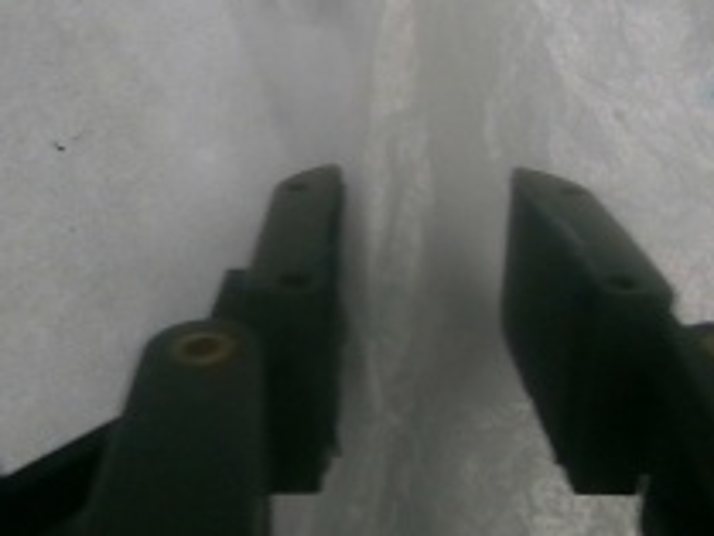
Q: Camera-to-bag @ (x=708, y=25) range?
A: ~5.0 inches
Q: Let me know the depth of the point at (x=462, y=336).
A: ~3.9 inches
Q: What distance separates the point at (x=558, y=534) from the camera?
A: ~3.8 inches
